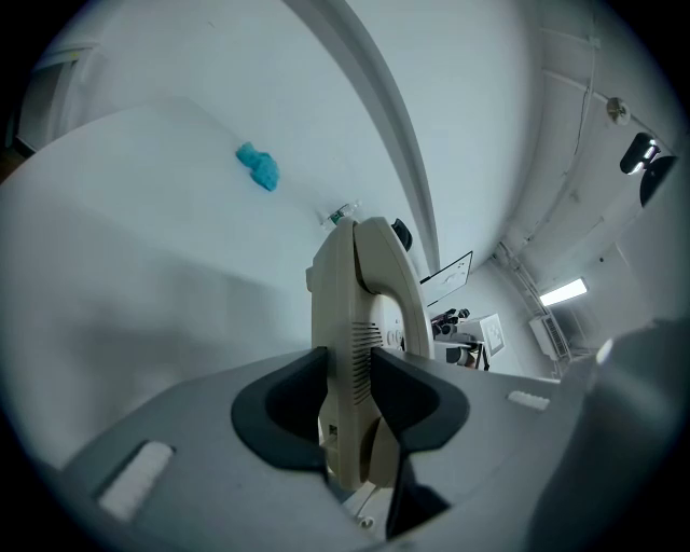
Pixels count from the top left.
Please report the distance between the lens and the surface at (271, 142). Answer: about 66.5 centimetres
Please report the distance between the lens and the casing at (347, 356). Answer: about 10.7 centimetres
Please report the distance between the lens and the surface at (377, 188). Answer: about 119.2 centimetres
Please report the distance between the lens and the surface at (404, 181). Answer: about 120.7 centimetres
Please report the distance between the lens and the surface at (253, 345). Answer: about 22.8 centimetres
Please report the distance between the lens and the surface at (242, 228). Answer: about 33.7 centimetres
